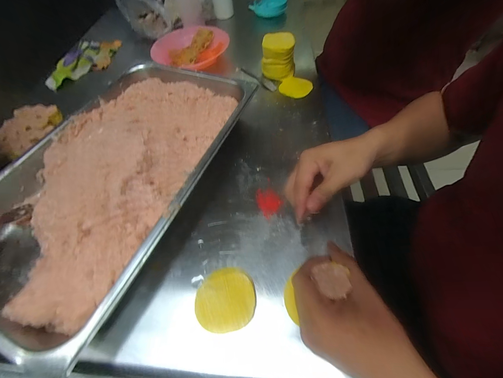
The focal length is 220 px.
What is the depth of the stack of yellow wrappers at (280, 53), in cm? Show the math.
Opposite edges: (279, 32), (278, 81)
Real size ≈ 12.4 cm
Size in the image = √((279 - 278)² + (81 - 32)²) = 49 px
Distance = focal length × real size / size in the image = 220 × 12.4 / 49 = 55.7 cm
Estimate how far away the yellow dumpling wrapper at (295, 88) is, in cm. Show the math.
Opposite edges: (279, 84), (310, 91)
Real size ≈ 7.8 cm
Size in the image = √((310 - 279)² + (91 - 84)²) = 32 px
Distance = focal length × real size / size in the image = 220 × 7.8 / 32 = 53.6 cm
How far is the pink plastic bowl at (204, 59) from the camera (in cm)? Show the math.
Opposite edges: (151, 47), (227, 47)
Real size ≈ 22.2 cm
Size in the image = 227 - 151 = 76 px
Distance = focal length × real size / size in the image = 220 × 22.2 / 76 = 64.3 cm
